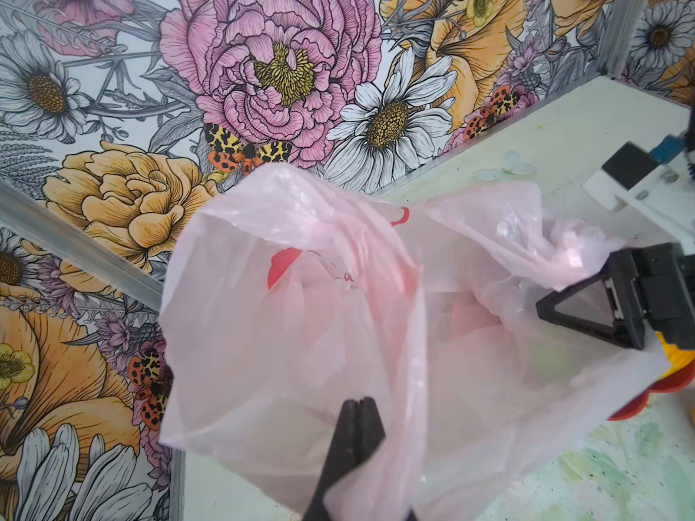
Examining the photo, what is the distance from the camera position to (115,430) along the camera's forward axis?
1.663ft

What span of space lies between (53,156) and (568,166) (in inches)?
35.80

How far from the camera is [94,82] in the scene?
17.22 inches

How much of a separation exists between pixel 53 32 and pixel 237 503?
2.160ft

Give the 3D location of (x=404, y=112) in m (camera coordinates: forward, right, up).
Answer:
(0.610, 0.122, 0.296)

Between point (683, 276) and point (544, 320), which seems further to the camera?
point (544, 320)

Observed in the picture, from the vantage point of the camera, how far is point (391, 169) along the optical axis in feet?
2.29

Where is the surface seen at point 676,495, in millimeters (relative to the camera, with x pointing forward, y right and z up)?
(304, 350, -233)

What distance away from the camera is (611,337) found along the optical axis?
218 millimetres

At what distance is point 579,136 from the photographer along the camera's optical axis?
584 millimetres

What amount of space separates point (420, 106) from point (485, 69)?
157 millimetres

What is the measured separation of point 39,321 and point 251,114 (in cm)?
45.1

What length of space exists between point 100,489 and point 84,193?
1.448 ft

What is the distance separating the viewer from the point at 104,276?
609 mm

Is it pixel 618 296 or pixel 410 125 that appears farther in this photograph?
pixel 410 125

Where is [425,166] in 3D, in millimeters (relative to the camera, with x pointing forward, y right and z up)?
(709, 194, 219)

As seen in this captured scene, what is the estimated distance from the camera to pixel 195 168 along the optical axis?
22.12 inches

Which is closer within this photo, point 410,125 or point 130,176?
point 130,176

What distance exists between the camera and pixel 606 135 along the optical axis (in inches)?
22.18

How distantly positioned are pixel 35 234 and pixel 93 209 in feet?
0.28

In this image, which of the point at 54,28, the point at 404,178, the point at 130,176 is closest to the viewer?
the point at 54,28

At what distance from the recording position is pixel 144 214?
591 millimetres

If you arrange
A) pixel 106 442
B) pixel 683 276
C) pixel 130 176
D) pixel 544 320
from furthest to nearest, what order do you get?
pixel 130 176
pixel 106 442
pixel 544 320
pixel 683 276
